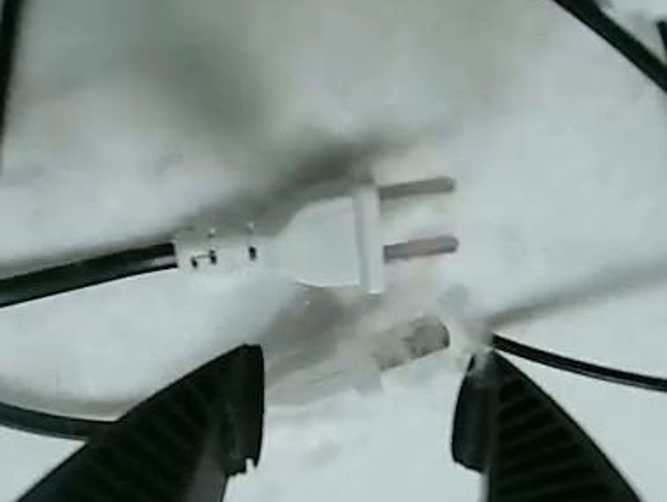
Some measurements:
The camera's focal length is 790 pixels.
does the camera sit more than 8 cm from the white two-prong plug located at [349, 236]
yes
the camera and the surface at [189, 81] less than 30 cm apart?
yes
Report the depth value at the pale plug located at [352, 351]. (in centimeters)
17.6 cm
Looking at this photo, is the surface at [164, 472] or the surface at [2, 32] farther from where the picture was taken?
the surface at [2, 32]
depth of the surface at [43, 175]
(in centimeters)
13.6 cm
